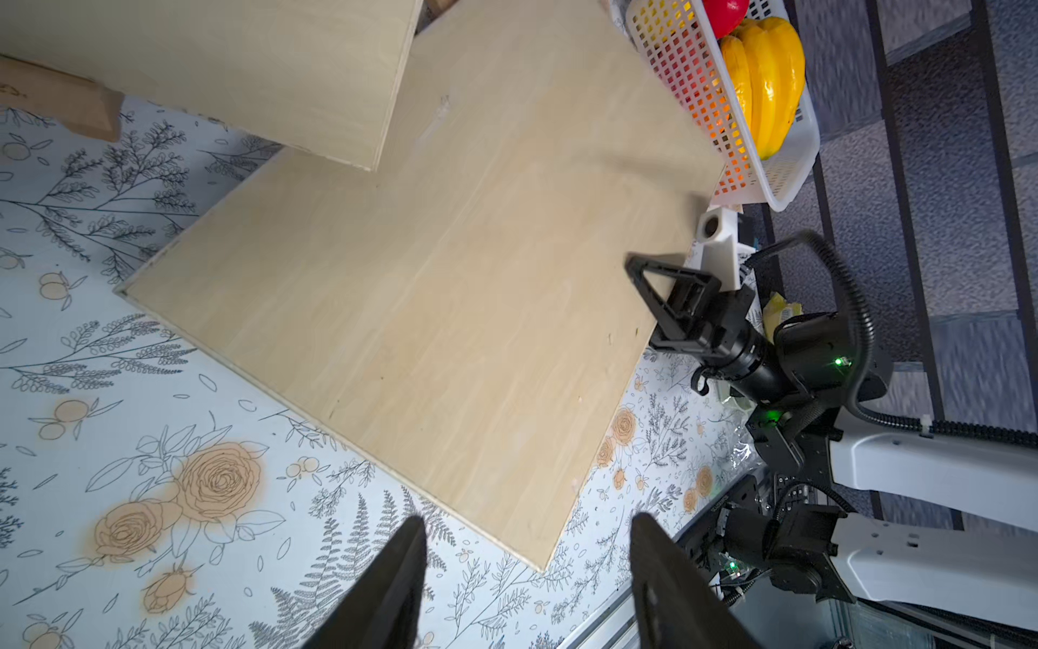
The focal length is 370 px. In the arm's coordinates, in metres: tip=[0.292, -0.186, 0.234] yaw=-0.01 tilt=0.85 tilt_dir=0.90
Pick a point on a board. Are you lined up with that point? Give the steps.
Board: pixel (419, 296)
Spot straight below the gripper: (382, 452)
Error right in the picture: about 0.017 m
Error up in the picture: about 0.090 m
Picture right, in the arm's axes = (cos(yaw), sin(yaw)) = (cos(-0.01), sin(-0.01)) = (1.000, -0.010)
Picture up, in the arm's axes = (-sin(yaw), cos(yaw)) = (0.010, 1.000)
Move = error right * picture right + error up * picture up = 0.017 * (1.000, -0.010) + 0.090 * (0.010, 1.000) = (0.018, 0.090) m
Goal = tip + move = (0.292, -0.186) + (0.018, 0.090) = (0.310, -0.096) m
Distance to move = sqrt(0.018^2 + 0.090^2) = 0.092 m
Lined up (within 0.02 m)? 0.092 >= 0.02, so no
